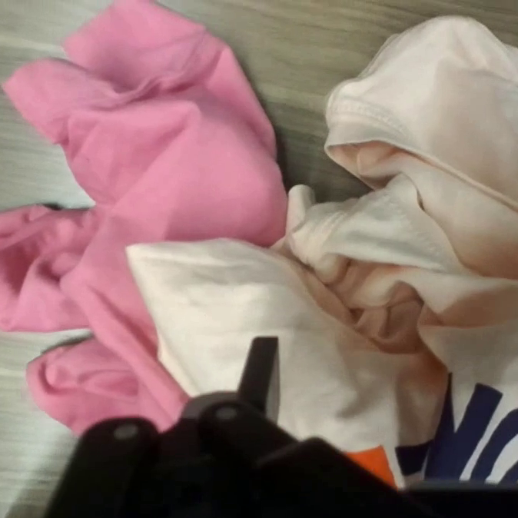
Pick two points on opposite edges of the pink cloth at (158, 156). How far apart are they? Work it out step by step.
Actual size: about 16.2 cm
Endpoints: (32, 331), (232, 54)
Size in the image = sqrt((232 - 32)^2 + (331 - 54)^2) = 342 px
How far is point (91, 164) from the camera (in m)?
0.25
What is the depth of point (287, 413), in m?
0.20
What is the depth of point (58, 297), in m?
0.24
